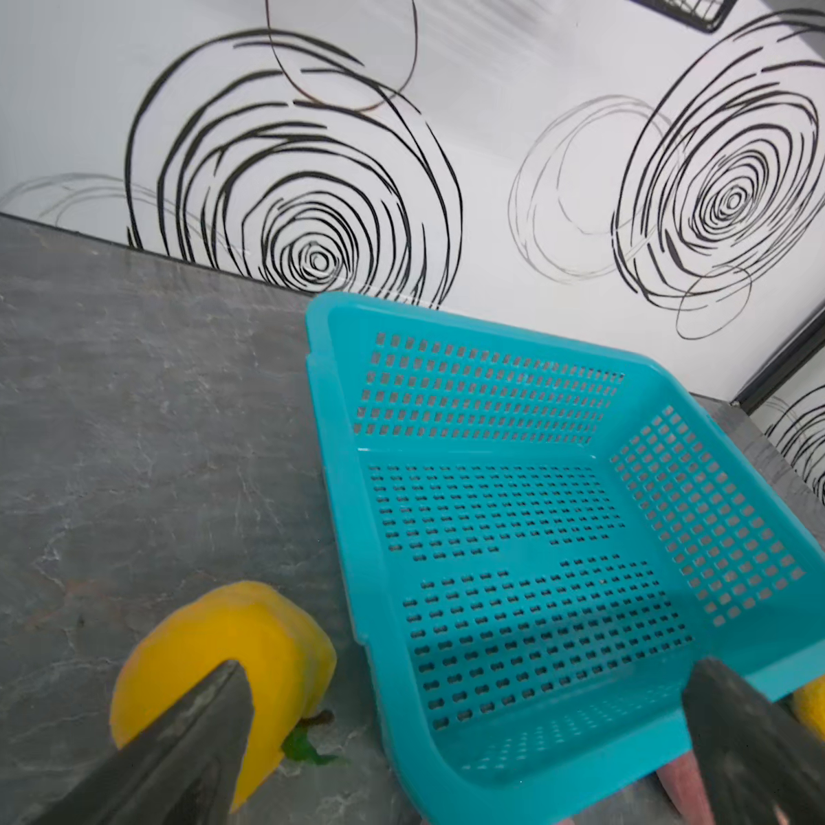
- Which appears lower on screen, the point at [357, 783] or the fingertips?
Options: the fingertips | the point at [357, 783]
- the point at [357, 783]
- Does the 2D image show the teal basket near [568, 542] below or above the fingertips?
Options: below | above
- above
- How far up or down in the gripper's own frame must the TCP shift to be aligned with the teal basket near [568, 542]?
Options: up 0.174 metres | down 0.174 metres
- down 0.174 metres
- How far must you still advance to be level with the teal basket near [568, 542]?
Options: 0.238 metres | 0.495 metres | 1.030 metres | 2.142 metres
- 0.238 metres
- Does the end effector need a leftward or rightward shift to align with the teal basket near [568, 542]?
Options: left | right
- right
